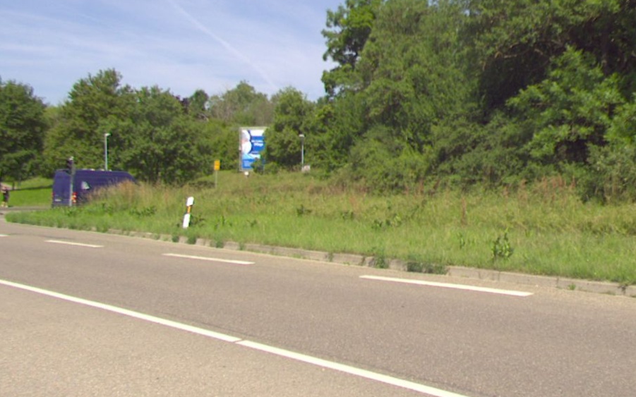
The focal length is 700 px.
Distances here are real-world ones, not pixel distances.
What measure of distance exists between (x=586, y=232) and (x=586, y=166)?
8337 millimetres

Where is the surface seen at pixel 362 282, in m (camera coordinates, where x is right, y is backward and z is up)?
(0.68, -10.51, -1.21)

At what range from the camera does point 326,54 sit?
42.7 meters

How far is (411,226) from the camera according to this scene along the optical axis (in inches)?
632

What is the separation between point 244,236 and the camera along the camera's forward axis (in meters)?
16.6

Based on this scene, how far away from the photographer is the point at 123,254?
54.1 ft

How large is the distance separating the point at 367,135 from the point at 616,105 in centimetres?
1181

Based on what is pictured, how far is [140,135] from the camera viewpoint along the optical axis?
70.9 m

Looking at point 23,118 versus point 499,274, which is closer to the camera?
point 499,274

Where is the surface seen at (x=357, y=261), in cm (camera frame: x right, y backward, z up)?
(73, -1264, -109)

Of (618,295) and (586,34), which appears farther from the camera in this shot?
(586,34)

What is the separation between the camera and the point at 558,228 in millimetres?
12906

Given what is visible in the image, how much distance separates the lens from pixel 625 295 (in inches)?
329

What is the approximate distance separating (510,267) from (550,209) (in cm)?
427

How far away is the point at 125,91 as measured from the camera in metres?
74.9

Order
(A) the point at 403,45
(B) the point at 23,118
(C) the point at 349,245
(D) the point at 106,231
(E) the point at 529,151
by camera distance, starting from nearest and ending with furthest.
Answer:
(C) the point at 349,245
(E) the point at 529,151
(D) the point at 106,231
(A) the point at 403,45
(B) the point at 23,118

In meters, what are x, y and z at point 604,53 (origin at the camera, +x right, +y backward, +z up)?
(10.86, -25.46, 5.36)

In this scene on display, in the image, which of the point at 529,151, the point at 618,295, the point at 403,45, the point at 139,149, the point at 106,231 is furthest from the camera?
the point at 139,149

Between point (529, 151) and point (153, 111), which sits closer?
point (529, 151)

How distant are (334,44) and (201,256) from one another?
28.4m

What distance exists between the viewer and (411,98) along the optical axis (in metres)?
28.7

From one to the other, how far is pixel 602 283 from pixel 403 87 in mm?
21499

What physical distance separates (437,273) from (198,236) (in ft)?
27.7
